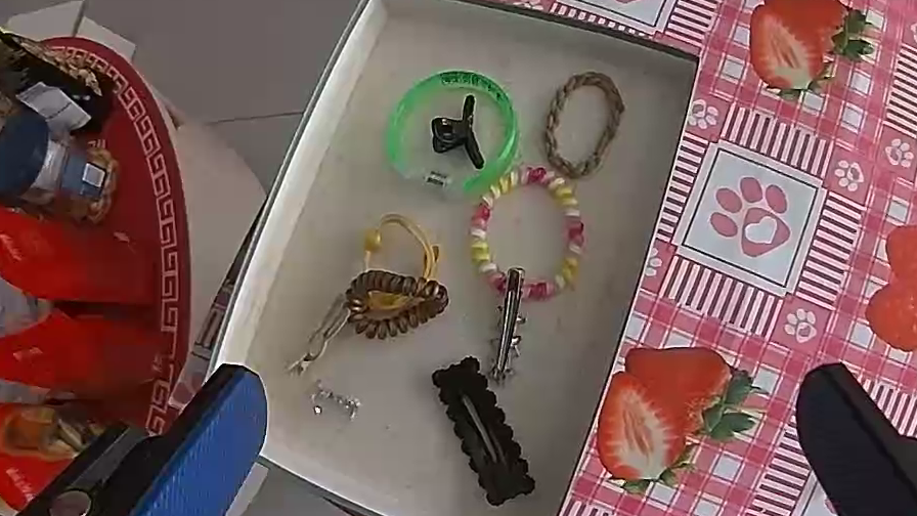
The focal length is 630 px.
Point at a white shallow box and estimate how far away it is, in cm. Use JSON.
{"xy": [394, 461], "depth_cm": 32.3}
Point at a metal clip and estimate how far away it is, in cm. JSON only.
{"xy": [508, 341], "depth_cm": 32.9}
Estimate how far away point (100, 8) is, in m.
1.143
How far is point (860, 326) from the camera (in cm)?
31.9
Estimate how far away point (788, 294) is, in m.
0.330
